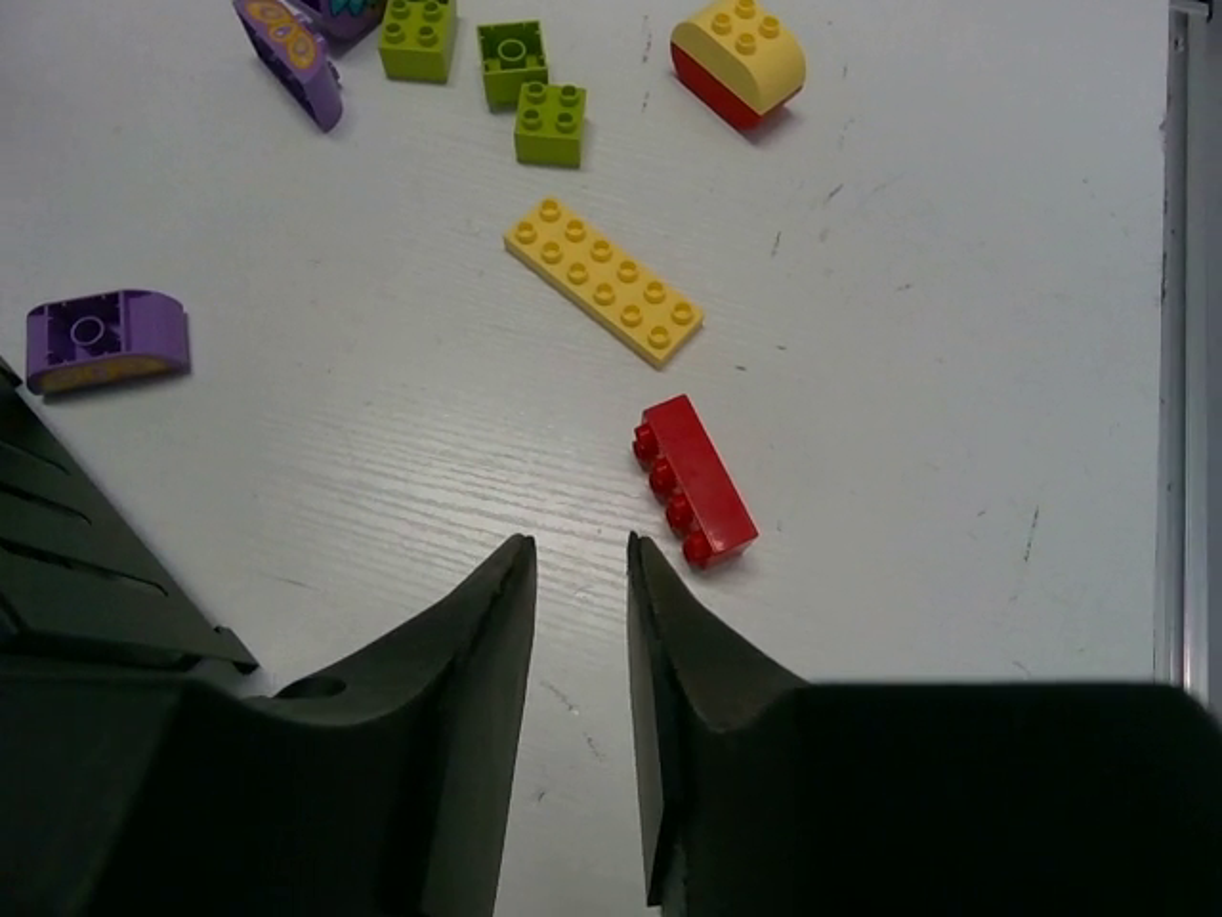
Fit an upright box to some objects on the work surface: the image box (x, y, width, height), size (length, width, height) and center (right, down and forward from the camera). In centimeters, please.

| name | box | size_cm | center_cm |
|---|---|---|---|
| purple toy brick | [27, 290, 164, 104] | [6.1, 3.6, 2.4] | [-21.4, -4.9, 31.8] |
| green toy brick | [516, 82, 70, 86] | [3.3, 3.2, 2.3] | [-2.9, -16.2, 36.5] |

